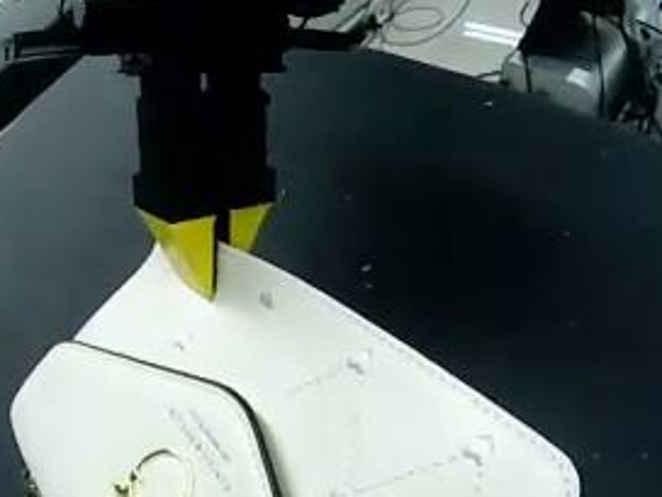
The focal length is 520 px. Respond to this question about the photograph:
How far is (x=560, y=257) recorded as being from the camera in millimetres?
215

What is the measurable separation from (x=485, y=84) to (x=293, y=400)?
0.772ft

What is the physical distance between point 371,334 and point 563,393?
8.6cm

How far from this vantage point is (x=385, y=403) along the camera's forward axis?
0.14m

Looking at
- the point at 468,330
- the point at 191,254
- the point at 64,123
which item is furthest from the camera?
the point at 64,123

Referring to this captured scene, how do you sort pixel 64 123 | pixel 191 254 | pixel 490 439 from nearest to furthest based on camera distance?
pixel 490 439, pixel 191 254, pixel 64 123

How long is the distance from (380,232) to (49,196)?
0.999 feet

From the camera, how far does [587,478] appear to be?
156 mm

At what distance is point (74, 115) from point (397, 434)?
49.7cm

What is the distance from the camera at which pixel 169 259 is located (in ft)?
0.64

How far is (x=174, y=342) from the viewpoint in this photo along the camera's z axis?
0.19m

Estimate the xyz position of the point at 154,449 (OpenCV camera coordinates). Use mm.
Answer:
(-57, 66, 153)

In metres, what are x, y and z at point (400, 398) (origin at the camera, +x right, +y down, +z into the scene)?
(0.021, 0.041, 0.141)

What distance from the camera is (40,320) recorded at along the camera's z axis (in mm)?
300

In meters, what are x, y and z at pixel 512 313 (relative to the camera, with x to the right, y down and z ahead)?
(0.077, 0.023, 0.206)

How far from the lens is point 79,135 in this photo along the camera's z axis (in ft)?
1.48

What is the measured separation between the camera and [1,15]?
1.42m

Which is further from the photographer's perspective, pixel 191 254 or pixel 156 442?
pixel 191 254

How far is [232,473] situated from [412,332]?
0.10m

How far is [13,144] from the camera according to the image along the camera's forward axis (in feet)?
1.72

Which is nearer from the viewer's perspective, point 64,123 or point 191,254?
point 191,254

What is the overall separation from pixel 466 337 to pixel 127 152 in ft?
1.00
